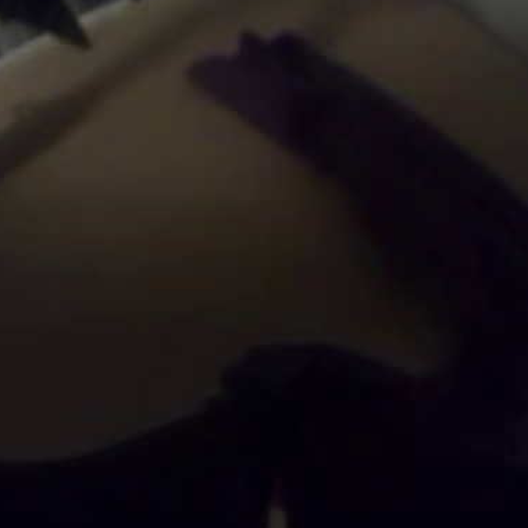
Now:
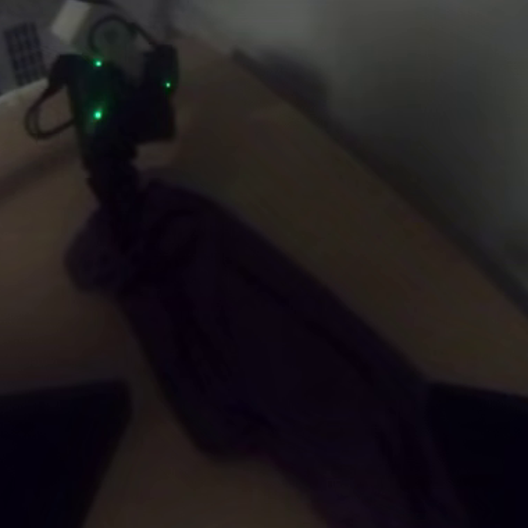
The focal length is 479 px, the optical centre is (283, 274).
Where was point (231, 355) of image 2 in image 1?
[387, 237]
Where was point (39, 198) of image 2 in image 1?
[171, 79]
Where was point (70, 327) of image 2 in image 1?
[201, 202]
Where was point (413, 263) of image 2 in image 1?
out of view
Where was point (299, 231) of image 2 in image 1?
[461, 116]
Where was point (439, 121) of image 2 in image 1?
out of view
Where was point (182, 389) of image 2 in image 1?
[329, 272]
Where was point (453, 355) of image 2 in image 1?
out of view
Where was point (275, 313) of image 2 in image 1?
[438, 195]
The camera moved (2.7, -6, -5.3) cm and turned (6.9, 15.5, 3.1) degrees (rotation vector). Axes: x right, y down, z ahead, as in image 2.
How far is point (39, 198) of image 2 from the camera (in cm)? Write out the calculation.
Same point in image 1: (171, 79)
Lens distortion: too large to triangulate
Depth ≈ 52.6 cm
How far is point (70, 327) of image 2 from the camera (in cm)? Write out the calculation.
Same point in image 1: (201, 202)
Lens distortion: too large to triangulate
Depth ≈ 43.4 cm
